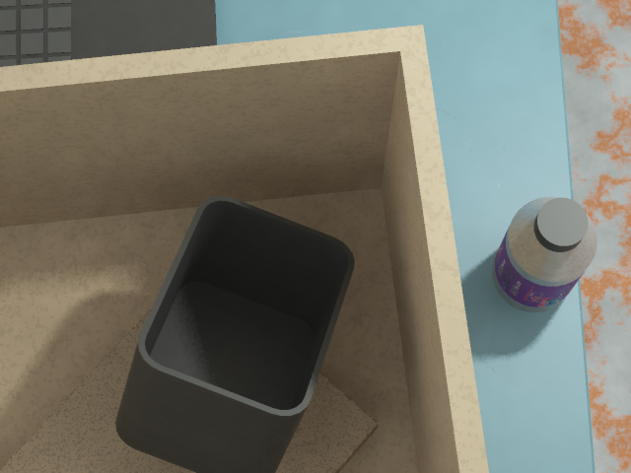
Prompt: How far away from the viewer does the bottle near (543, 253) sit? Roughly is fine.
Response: 79 centimeters.

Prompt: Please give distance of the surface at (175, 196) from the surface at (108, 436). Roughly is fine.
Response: 16 centimeters.

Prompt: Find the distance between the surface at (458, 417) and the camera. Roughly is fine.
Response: 63 centimeters.

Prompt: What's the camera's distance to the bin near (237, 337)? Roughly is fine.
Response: 82 centimeters.

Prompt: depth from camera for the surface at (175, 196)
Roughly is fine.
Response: 87 centimeters.

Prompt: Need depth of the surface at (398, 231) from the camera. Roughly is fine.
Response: 80 centimeters.

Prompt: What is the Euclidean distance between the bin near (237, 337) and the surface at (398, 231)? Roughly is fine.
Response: 12 centimeters.

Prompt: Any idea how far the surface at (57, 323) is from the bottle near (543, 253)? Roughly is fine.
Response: 32 centimeters.

